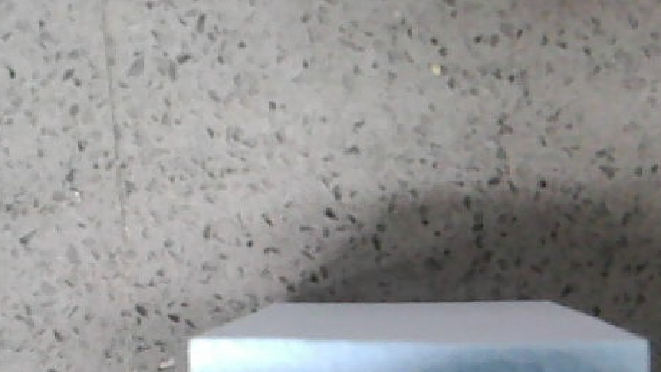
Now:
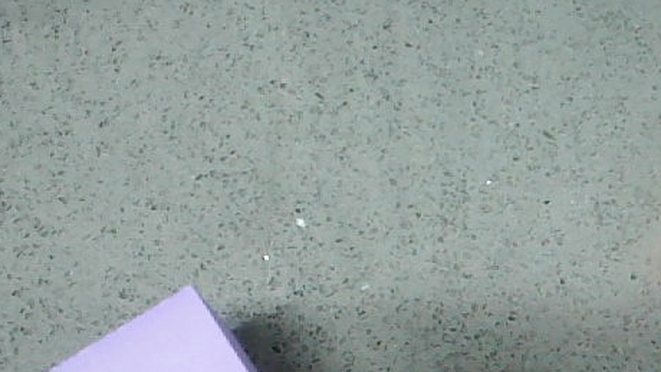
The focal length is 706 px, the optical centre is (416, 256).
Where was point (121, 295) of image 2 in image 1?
out of view
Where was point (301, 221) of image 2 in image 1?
out of view
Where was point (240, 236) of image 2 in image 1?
out of view
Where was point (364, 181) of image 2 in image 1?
out of view
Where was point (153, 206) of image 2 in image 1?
out of view
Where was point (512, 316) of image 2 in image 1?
out of view
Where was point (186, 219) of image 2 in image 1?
out of view
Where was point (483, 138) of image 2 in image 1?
out of view
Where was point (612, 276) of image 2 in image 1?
out of view
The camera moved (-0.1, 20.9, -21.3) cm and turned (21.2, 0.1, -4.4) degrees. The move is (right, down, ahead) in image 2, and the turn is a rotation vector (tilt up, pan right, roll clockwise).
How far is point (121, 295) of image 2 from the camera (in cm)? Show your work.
In image 1: out of view, so can't triangulate
Estimated depth ≈ 28.9 cm
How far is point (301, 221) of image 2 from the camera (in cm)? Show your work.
In image 1: out of view, so can't triangulate
Estimated depth ≈ 30.3 cm
